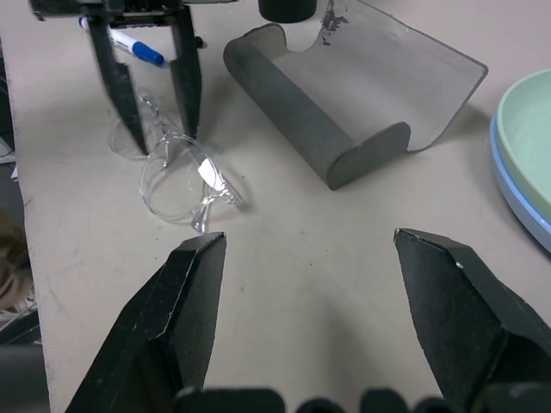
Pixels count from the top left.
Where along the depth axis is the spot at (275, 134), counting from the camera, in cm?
22.8 centimetres
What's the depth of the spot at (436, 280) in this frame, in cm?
8.0 centimetres
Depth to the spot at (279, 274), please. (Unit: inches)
6.6 inches
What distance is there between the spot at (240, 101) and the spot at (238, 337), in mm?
171 millimetres
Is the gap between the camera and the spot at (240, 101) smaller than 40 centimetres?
yes
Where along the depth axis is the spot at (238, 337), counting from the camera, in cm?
14.9 centimetres
